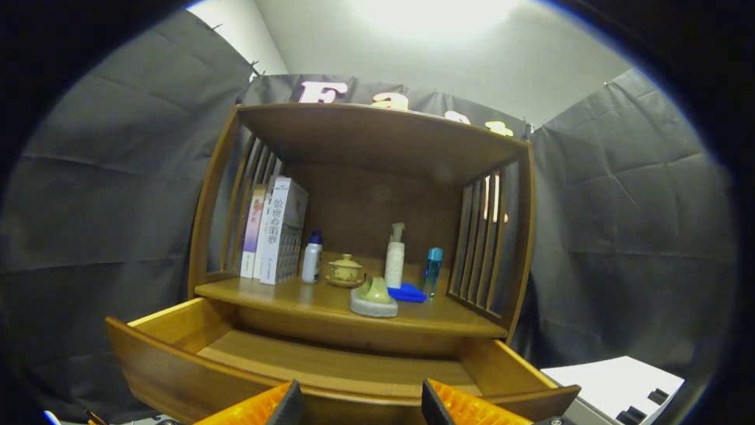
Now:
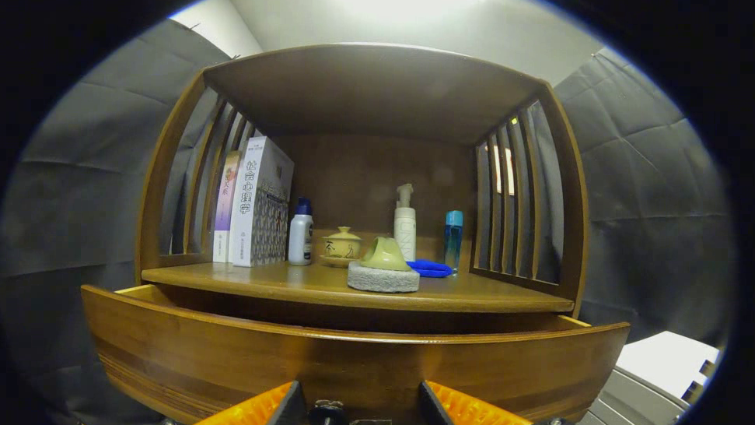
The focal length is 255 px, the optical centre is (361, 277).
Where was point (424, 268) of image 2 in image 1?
[406, 295]
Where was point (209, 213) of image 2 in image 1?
[239, 236]
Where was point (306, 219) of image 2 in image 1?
[317, 247]
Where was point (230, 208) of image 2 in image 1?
[257, 234]
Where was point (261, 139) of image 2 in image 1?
[287, 180]
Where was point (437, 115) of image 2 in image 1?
[433, 163]
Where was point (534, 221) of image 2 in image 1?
[494, 264]
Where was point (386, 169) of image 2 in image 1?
[386, 203]
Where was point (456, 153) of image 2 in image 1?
[447, 192]
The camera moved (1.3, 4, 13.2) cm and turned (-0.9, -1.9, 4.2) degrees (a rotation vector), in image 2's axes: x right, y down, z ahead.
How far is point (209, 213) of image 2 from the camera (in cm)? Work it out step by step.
In image 1: (239, 236)
Lens distortion: too large to triangulate
Depth ~ 37.4 cm
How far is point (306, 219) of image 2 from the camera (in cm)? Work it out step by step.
In image 1: (317, 247)
Lens distortion: too large to triangulate
Depth ~ 43.8 cm
